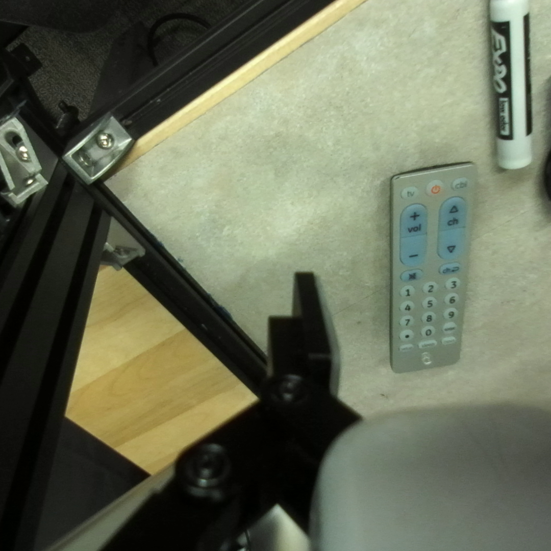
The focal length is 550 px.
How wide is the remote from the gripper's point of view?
0.048 meters
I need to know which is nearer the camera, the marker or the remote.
The marker
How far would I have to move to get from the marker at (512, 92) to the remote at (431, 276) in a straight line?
0.114 meters
